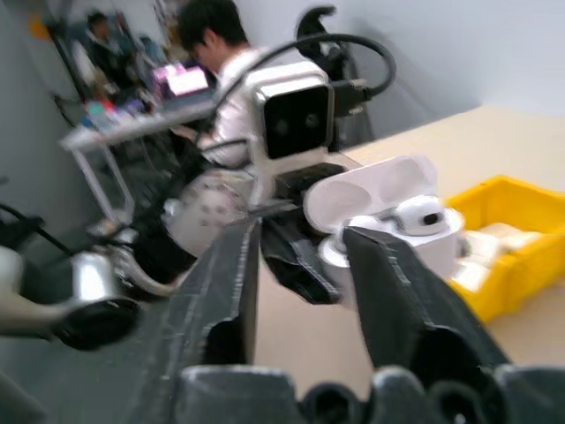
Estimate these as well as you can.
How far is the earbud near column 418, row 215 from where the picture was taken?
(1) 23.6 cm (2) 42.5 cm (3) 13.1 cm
3

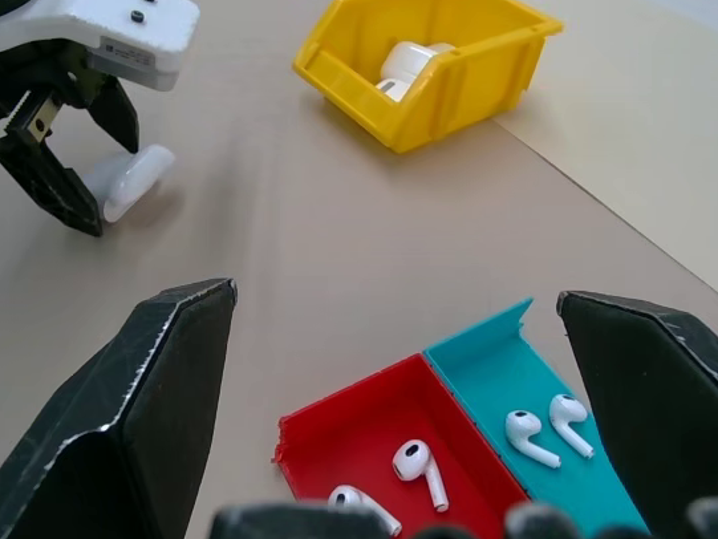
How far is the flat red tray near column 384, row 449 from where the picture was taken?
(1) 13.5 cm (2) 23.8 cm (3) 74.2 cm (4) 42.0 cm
2

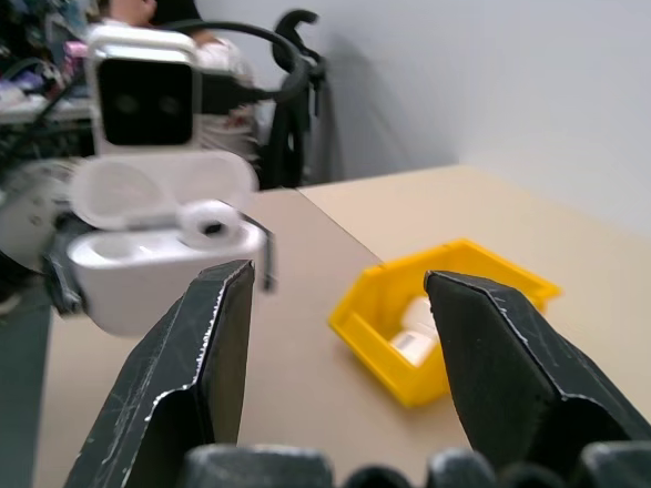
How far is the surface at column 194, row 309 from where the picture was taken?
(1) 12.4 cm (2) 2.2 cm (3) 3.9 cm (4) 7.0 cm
4

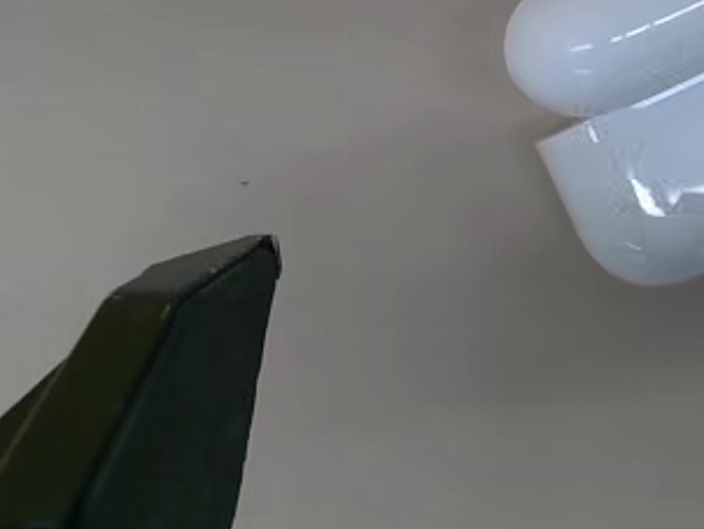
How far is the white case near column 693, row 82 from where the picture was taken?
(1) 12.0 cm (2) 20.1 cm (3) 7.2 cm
1

